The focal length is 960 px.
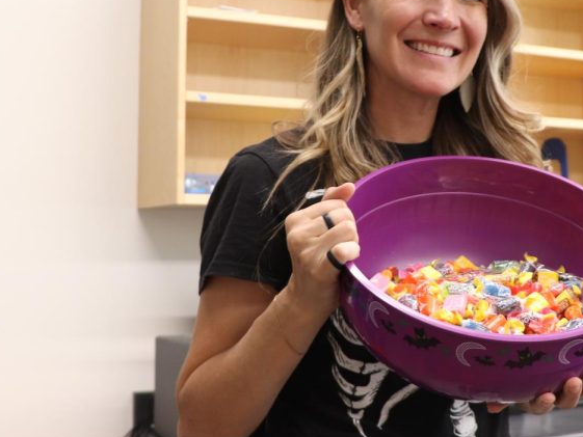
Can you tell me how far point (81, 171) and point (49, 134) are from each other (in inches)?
5.0

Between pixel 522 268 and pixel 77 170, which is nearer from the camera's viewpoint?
pixel 522 268

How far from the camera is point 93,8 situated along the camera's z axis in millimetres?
2580

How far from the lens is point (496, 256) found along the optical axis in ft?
3.87

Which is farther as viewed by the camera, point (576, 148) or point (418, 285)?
point (576, 148)

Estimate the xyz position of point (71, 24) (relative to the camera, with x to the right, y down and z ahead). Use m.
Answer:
(-0.58, -0.52, 2.56)

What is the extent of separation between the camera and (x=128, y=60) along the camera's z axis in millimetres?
2619

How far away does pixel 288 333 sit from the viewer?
0.94m

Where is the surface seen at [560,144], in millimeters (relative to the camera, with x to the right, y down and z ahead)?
(897, -245, 3146)

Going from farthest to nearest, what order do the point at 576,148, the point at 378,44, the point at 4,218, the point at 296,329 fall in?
the point at 576,148
the point at 4,218
the point at 378,44
the point at 296,329

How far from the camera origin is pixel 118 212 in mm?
2602

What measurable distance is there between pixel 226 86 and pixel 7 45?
1.92 ft

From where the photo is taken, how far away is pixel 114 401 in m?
2.60

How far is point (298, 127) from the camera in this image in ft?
3.73

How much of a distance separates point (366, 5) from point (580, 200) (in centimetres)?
35

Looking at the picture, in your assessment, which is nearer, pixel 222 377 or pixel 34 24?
pixel 222 377

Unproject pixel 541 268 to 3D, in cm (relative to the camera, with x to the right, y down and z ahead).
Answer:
(30, 6, 114)

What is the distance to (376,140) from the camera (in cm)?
115

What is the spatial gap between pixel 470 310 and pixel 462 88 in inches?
13.3

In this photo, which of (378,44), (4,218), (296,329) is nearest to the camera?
(296,329)

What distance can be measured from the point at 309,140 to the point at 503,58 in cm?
30

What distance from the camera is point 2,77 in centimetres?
248

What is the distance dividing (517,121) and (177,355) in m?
1.37
